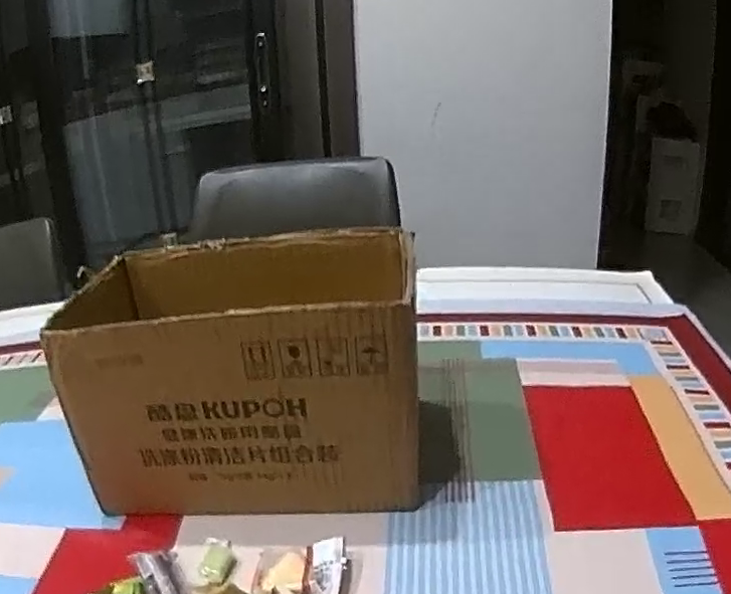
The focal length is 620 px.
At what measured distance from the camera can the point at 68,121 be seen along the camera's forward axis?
5.434 ft

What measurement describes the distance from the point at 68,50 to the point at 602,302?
1625 mm

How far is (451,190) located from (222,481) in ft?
4.045

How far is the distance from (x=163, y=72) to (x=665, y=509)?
163.0 cm

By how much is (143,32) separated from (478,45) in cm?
88.4

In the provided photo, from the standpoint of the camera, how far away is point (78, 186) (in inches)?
68.37

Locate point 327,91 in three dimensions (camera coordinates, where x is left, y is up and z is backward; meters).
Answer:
(0.102, 0.515, -1.486)

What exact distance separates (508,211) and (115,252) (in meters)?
1.151

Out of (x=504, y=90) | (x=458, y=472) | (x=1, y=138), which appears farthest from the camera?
(x=1, y=138)

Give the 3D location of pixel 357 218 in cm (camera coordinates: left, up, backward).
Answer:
(1.5, 13.5, -106.0)

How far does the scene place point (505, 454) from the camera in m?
0.437

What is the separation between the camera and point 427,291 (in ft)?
2.465

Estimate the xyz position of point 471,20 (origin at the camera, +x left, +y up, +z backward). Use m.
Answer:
(-0.221, 0.665, -1.349)

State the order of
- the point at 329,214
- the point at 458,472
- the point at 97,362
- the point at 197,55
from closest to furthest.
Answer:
the point at 97,362 → the point at 458,472 → the point at 329,214 → the point at 197,55

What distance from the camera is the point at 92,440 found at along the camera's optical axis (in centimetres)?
37.6

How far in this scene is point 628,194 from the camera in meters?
3.484

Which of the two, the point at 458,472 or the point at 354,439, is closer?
the point at 354,439

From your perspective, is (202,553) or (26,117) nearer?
(202,553)

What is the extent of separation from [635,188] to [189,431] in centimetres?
358.3

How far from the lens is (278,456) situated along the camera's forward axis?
1.218ft

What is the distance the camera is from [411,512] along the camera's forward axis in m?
0.386

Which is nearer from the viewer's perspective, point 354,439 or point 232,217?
point 354,439

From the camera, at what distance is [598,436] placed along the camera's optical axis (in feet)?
1.476
